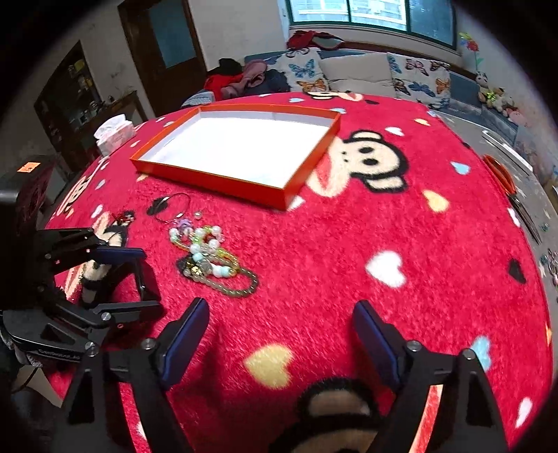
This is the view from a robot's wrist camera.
The surface at (259, 69) lies at a distance from the surface at (354, 129) of about 1482 millimetres.
Seen from the camera, of the surface at (270, 366) and the sofa @ (352, 75) the further one is the sofa @ (352, 75).
Weighing the surface at (419, 190) against the surface at (259, 69) for camera distance, the nearer is the surface at (419, 190).
The surface at (238, 79) lies at roughly 1213 millimetres from the camera.
The camera depth at the surface at (289, 294) is 148 millimetres.
